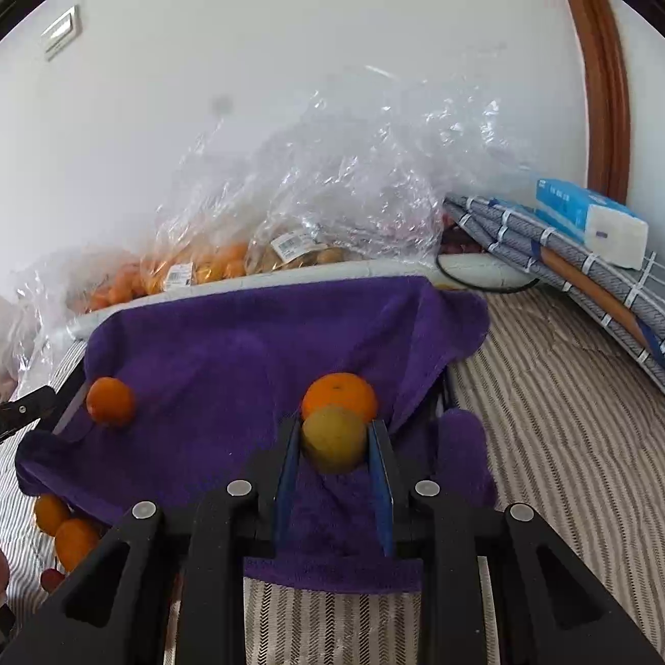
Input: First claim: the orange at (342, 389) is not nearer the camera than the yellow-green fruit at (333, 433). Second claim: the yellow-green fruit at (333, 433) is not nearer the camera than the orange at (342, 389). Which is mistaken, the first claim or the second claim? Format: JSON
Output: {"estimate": "the second claim"}
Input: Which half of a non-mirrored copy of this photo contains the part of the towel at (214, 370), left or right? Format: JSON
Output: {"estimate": "left"}
